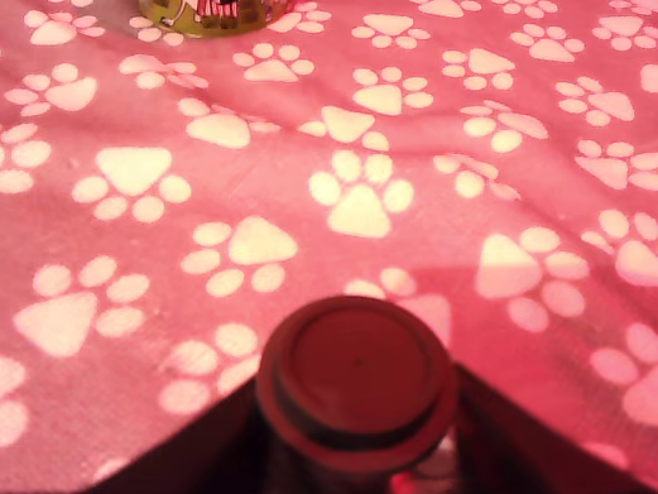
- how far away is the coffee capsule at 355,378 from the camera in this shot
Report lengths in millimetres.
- 98 millimetres
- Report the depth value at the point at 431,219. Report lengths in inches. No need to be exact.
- 7 inches
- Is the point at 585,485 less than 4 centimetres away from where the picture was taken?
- no
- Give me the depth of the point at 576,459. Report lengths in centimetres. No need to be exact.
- 8 centimetres
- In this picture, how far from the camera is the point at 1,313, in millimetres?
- 150 millimetres
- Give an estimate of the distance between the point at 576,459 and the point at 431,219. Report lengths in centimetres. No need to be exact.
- 10 centimetres
